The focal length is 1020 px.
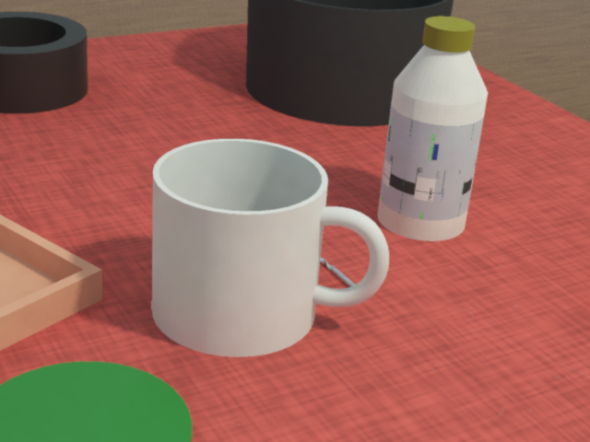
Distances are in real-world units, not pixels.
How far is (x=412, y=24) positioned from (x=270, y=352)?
350mm

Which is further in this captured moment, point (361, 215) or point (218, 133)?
point (218, 133)

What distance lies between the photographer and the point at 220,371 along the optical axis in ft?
1.675

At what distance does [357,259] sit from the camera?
62.1 centimetres

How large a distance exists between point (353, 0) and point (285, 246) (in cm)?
47.9

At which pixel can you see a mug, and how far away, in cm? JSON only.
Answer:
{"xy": [246, 256], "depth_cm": 49.5}

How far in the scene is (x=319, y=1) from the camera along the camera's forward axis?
0.923 m

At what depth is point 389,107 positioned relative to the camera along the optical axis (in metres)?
0.808

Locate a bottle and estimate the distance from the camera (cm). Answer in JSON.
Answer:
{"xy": [433, 135], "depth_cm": 61.4}

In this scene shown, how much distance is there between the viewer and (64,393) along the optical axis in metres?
0.480

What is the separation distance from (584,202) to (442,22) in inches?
7.38

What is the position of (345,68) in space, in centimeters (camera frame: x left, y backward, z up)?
(-3.9, -78.4, 11.8)

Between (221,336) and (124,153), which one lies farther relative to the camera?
(124,153)

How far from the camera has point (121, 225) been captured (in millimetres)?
637

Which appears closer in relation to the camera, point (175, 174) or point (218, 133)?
point (175, 174)

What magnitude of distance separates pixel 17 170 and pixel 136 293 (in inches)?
6.99

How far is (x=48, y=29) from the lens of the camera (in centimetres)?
83.9

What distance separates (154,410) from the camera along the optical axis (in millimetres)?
474

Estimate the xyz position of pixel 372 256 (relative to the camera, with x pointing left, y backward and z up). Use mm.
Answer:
(-40, -520, -18)
